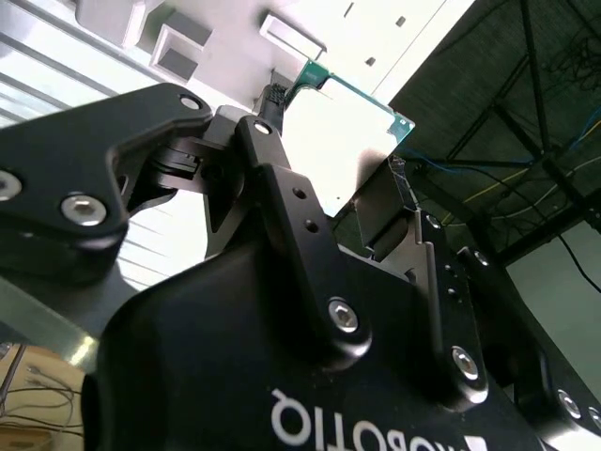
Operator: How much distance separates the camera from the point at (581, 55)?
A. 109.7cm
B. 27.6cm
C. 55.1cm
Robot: A
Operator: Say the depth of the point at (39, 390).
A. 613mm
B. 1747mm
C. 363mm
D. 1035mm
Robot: D
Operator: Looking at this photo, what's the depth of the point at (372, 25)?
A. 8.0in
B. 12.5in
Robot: B
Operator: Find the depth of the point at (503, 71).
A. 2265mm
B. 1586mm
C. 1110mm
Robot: C
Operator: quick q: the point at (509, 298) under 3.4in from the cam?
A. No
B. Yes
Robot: A
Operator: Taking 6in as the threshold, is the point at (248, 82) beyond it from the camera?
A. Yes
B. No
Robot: A
